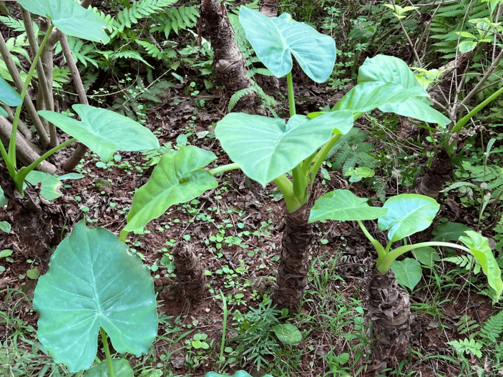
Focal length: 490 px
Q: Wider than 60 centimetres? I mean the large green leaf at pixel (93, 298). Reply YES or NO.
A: NO.
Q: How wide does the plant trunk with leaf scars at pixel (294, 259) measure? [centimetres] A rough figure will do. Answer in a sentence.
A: The span of the plant trunk with leaf scars at pixel (294, 259) from edge to edge is 7 centimetres.
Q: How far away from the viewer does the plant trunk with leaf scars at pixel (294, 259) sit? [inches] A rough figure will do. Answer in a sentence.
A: From the lens, the plant trunk with leaf scars at pixel (294, 259) is about 54 inches away.
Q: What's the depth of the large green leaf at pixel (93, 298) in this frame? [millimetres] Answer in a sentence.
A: The large green leaf at pixel (93, 298) is at a depth of 1161 millimetres.
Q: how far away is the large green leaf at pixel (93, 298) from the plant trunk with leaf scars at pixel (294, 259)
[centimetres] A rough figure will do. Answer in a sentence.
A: The distance of the plant trunk with leaf scars at pixel (294, 259) from the large green leaf at pixel (93, 298) is about 54 centimetres.
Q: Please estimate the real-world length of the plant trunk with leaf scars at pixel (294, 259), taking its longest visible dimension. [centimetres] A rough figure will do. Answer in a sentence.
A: Based on the photo, the length of the plant trunk with leaf scars at pixel (294, 259) is estimated at 29 centimetres.
